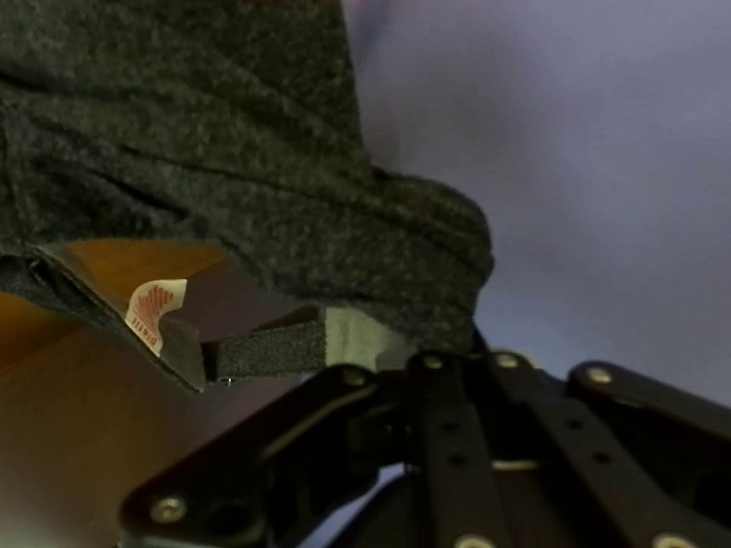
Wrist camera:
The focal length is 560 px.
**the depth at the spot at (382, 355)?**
Estimated at 138 millimeters.

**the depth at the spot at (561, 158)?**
Estimated at 344 millimeters.

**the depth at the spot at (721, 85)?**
Estimated at 286 millimeters.

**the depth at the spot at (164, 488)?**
Estimated at 87 millimeters.

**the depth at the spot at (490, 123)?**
Estimated at 361 millimeters.

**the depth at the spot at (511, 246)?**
Estimated at 386 millimeters.

